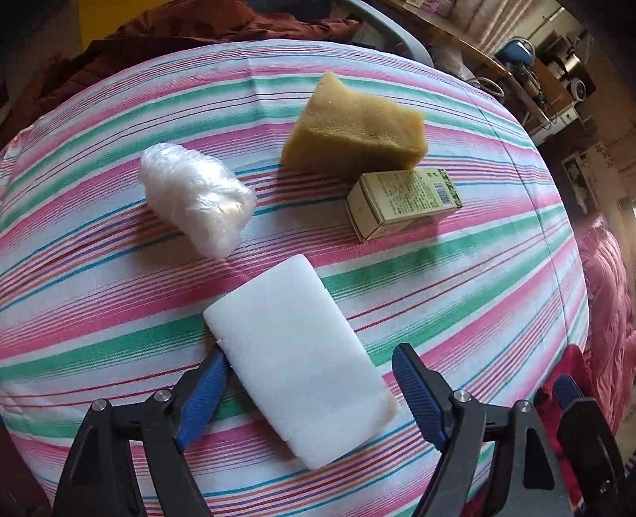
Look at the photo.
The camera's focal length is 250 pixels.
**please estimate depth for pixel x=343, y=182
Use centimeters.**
15.0 cm

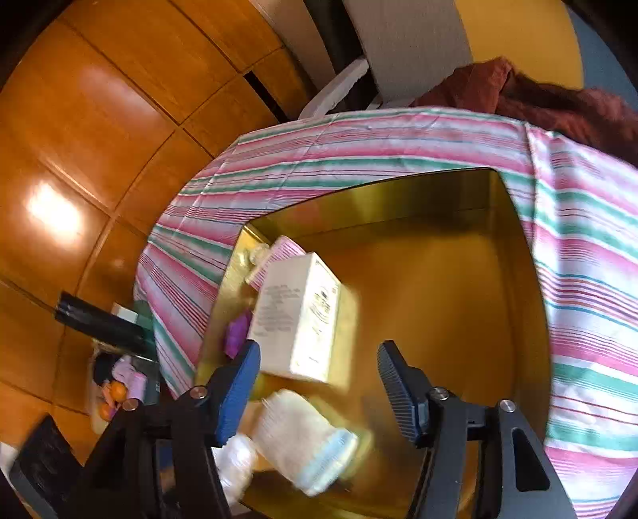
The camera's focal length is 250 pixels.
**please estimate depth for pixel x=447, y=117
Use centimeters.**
26.2 cm

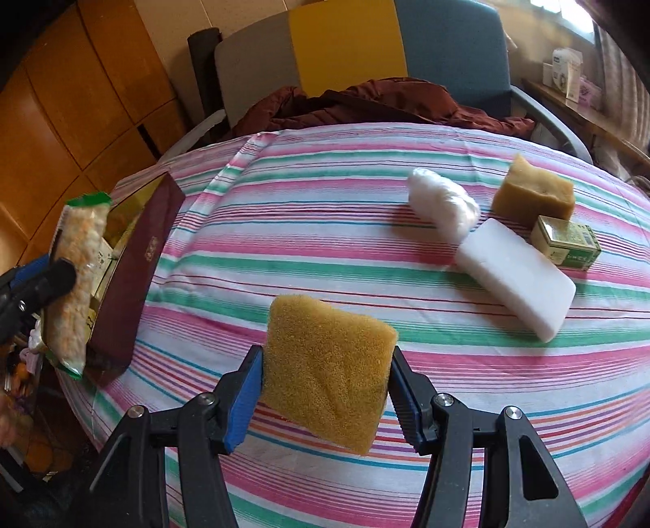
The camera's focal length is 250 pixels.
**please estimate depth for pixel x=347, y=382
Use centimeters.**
9.3 cm

